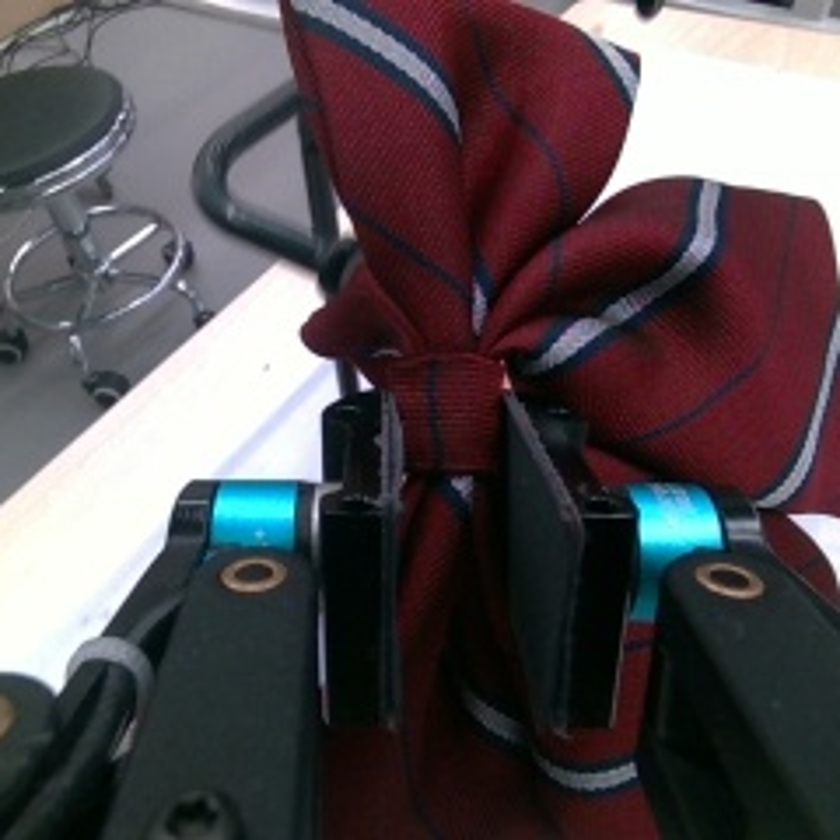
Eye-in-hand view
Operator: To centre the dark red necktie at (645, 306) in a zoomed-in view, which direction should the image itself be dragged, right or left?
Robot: left
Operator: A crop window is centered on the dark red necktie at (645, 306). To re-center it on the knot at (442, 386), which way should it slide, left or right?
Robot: left
